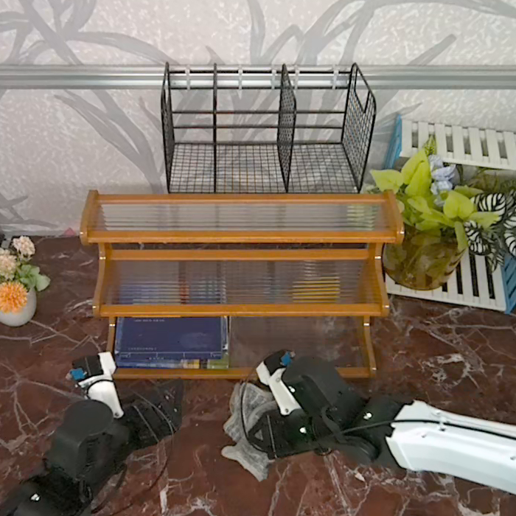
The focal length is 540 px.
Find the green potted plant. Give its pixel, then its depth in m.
(435, 218), 0.925 m
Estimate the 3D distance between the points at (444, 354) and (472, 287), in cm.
17.4
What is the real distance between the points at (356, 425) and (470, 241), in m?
0.41
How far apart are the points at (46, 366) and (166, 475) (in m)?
0.32
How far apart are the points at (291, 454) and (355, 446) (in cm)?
15.1
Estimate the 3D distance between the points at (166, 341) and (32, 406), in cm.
26.3
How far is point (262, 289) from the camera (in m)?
1.12
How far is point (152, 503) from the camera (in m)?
0.86
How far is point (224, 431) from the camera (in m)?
0.88
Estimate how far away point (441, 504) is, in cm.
85.8
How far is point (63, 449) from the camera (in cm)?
59.0
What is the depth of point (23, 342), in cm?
105.5
